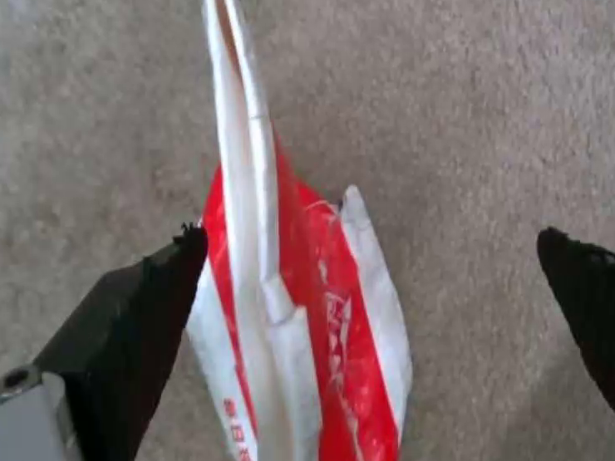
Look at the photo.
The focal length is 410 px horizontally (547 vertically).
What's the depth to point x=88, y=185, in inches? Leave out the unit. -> 6.5
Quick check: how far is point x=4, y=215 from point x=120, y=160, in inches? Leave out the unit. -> 1.8
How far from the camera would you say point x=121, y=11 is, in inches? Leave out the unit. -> 6.5
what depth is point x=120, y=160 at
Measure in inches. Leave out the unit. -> 6.5
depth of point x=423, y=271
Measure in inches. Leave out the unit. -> 6.8
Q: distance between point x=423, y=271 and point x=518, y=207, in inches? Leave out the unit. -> 2.0
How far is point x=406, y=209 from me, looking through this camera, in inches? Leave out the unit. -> 6.8
